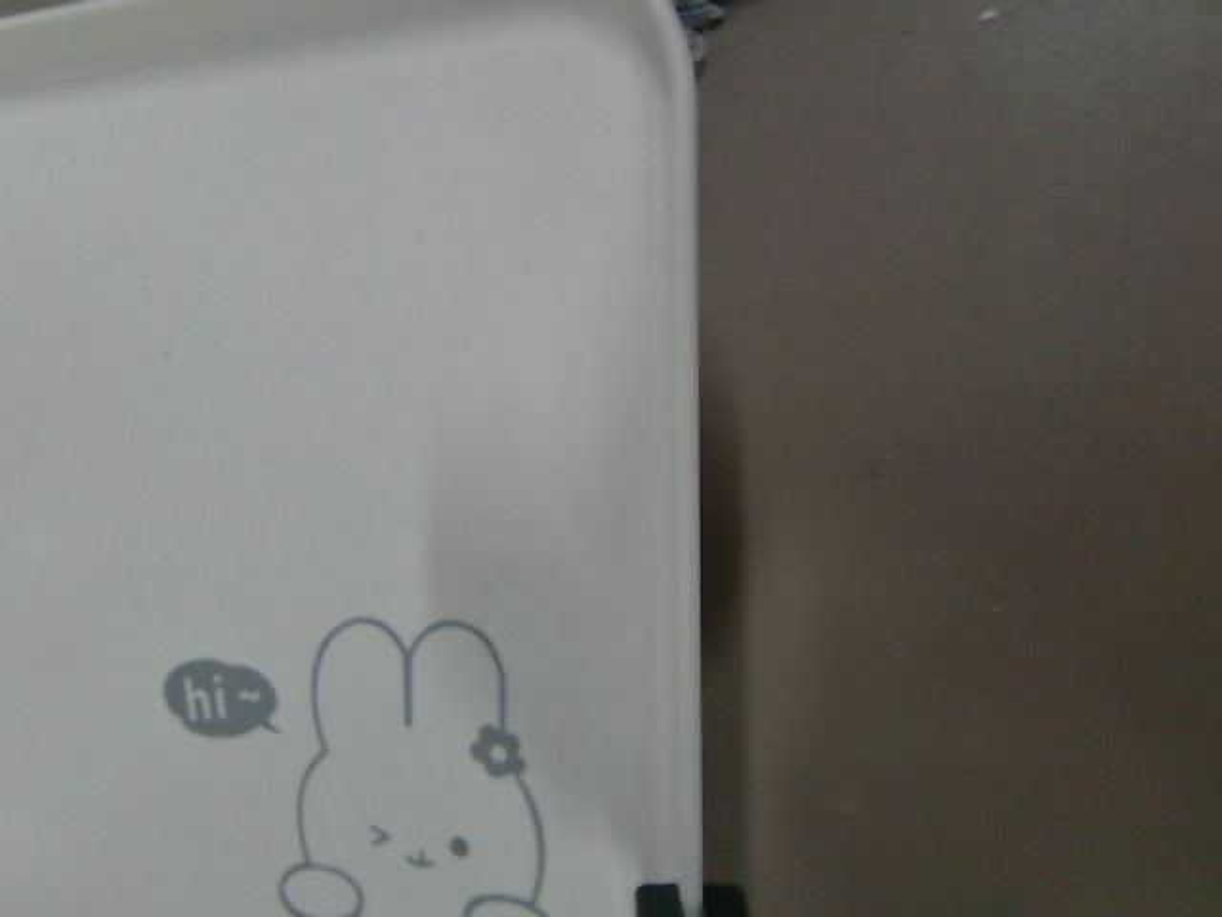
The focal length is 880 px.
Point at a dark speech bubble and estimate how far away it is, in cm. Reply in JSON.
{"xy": [218, 698], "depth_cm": 18.4}
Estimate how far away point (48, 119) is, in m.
0.201
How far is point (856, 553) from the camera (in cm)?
24.4
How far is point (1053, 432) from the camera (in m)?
0.225
